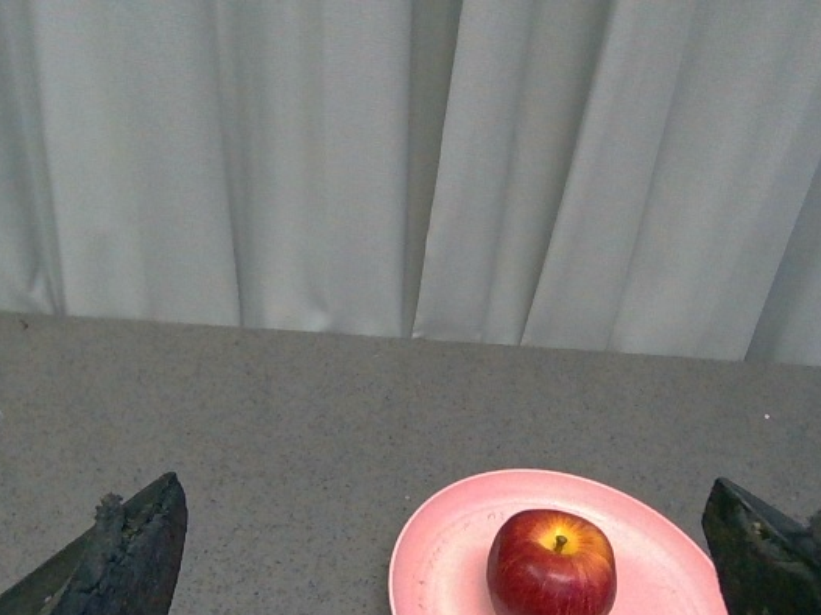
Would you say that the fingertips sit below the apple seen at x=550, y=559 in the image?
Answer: no
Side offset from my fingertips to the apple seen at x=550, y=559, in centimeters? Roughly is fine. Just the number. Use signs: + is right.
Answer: 9
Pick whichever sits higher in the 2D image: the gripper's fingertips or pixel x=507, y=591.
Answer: the gripper's fingertips
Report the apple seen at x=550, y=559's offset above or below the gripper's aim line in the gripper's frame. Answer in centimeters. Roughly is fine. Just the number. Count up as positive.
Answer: -20
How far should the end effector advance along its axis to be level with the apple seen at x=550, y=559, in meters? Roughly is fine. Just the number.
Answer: 0.18
